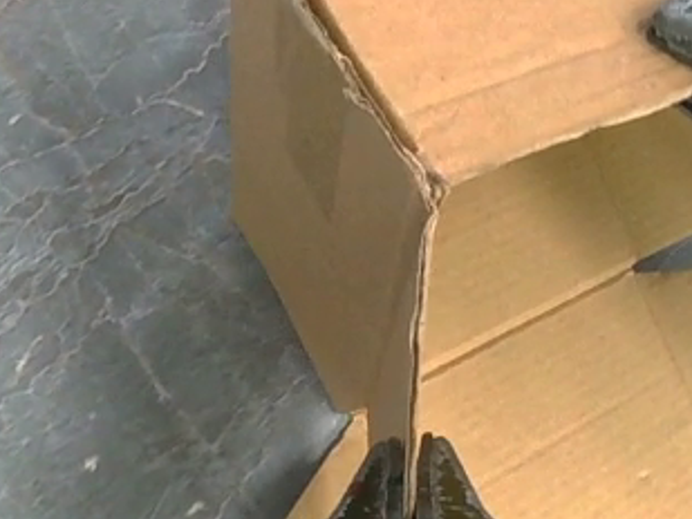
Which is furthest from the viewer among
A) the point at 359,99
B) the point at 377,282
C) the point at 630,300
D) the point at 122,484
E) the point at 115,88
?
the point at 630,300

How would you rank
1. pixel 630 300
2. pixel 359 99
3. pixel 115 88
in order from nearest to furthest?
1. pixel 359 99
2. pixel 115 88
3. pixel 630 300

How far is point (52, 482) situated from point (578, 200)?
16.9 centimetres

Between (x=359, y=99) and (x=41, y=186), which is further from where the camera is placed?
(x=41, y=186)

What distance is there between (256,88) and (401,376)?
0.065 metres

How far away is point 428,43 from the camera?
0.451 feet

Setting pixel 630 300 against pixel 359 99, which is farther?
pixel 630 300

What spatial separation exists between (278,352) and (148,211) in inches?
1.86

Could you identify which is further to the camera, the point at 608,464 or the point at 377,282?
the point at 608,464

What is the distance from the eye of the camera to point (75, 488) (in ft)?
0.655

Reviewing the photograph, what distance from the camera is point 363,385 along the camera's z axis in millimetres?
191

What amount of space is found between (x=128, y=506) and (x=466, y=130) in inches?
4.92

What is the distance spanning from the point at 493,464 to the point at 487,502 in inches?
0.42

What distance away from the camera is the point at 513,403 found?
0.242 m

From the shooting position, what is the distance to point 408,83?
133mm

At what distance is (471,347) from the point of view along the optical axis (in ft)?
0.795

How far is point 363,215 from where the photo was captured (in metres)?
0.148

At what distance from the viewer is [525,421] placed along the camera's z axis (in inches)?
9.50

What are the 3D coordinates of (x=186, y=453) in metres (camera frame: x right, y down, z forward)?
(-0.038, 0.047, 0.211)

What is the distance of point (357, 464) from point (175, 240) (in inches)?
2.85

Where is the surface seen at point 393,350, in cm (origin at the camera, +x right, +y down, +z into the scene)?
(0.8, 1.6, 15.3)

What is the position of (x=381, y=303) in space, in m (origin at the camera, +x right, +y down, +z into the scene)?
(0.007, 0.008, 0.157)

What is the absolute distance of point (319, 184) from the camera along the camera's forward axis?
0.533ft
